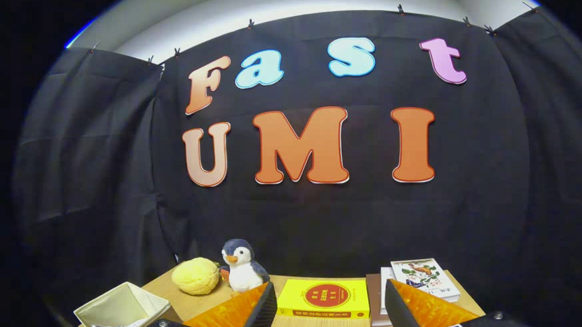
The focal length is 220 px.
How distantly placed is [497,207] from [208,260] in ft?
3.513

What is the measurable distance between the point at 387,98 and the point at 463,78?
342 millimetres

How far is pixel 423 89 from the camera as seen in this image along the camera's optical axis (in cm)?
64.0

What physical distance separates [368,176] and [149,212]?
1.091 meters

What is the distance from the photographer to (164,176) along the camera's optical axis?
3.458 feet

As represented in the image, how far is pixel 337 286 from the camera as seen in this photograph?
50.0 cm

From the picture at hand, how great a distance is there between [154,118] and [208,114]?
458 millimetres

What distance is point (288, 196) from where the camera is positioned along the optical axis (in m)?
0.798

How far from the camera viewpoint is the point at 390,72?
0.682 meters

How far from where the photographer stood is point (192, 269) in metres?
0.560

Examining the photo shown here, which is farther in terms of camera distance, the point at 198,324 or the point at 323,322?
the point at 323,322

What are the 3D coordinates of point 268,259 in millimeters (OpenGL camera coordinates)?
(-106, -450, -827)

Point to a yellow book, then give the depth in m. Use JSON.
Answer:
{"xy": [325, 300], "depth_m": 0.446}

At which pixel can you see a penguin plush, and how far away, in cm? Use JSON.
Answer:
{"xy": [242, 266], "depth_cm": 57.2}

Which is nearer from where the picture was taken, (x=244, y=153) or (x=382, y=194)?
(x=382, y=194)

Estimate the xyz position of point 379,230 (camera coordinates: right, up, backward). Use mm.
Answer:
(303, -261, -678)

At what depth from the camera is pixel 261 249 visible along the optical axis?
83.9cm

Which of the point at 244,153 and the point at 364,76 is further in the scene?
the point at 244,153

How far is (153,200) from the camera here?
101.3 centimetres
